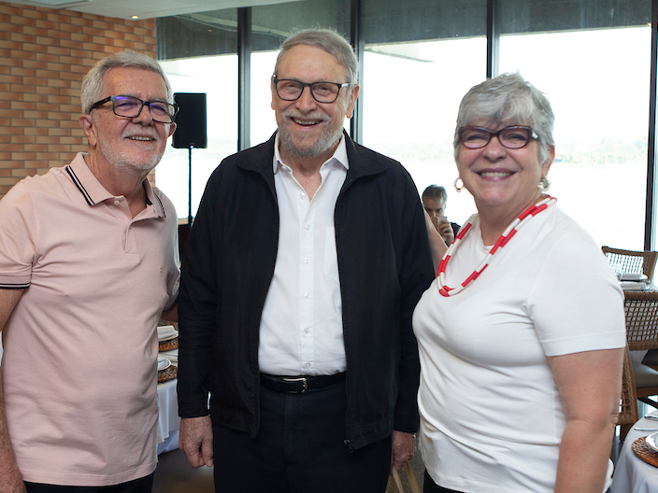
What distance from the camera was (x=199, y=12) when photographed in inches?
335

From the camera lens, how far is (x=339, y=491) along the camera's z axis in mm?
1878

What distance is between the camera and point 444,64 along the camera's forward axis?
7551mm

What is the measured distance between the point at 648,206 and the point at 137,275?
5920 mm

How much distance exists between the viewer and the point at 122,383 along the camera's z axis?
1895mm

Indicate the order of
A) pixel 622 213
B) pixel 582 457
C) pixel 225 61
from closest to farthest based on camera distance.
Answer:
pixel 582 457, pixel 622 213, pixel 225 61

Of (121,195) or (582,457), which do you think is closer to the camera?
(582,457)

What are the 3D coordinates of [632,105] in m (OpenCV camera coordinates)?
(2.70, -1.27, 6.77)

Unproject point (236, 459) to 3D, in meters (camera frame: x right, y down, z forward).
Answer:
(-0.23, 0.54, 1.90)

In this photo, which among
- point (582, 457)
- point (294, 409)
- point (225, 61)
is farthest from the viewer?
point (225, 61)

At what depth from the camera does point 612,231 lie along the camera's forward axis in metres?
7.08

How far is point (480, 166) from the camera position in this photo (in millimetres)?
1605

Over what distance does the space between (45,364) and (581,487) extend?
1266mm

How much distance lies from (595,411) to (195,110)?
22.3 feet

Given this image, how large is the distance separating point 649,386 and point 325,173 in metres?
3.10

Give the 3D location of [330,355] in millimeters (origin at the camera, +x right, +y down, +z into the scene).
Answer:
(2, 270, 1864)

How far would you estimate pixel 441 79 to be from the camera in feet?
24.9

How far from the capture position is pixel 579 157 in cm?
706

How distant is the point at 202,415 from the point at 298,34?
1.04 metres

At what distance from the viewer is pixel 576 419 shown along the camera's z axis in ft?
4.67

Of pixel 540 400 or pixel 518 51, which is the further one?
pixel 518 51

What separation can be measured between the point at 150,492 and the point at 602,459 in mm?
1220
